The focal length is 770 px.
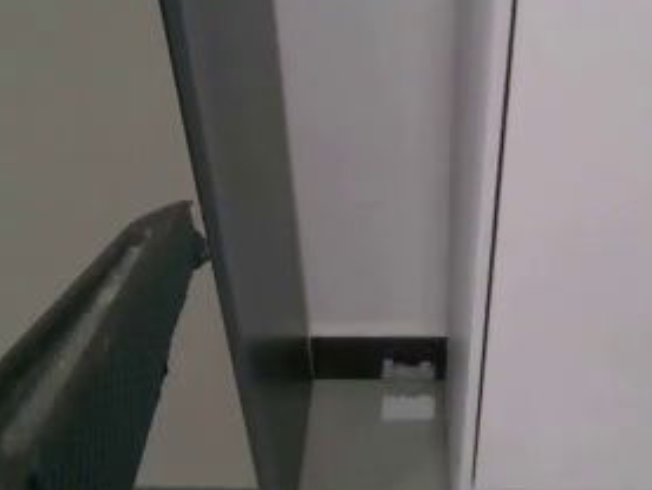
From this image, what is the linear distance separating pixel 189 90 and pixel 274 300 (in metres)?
0.277

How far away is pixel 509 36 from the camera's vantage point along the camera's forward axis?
42.0 cm

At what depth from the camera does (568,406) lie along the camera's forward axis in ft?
1.938

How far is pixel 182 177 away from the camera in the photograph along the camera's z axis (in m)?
0.489

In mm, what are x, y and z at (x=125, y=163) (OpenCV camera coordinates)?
(-118, -48, 484)

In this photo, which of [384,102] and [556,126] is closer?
[556,126]

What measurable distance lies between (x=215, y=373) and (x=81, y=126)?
215 mm

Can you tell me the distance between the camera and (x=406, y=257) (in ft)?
2.735

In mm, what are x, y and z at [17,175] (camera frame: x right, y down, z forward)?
(-184, -42, 496)

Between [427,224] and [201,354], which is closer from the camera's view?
[201,354]

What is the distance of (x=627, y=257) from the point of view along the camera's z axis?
19.63 inches

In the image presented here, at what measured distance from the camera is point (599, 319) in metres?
0.533

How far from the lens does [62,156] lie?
485 mm

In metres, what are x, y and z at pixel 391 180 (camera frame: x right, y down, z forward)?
(0.069, -0.065, 0.777)

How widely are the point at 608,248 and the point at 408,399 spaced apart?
1.505 feet

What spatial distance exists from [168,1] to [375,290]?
0.497 m

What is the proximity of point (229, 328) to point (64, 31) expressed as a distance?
0.230 meters

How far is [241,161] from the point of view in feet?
1.847

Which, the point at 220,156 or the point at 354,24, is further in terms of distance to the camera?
the point at 354,24

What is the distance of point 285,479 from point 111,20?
475 millimetres

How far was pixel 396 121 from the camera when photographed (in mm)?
737
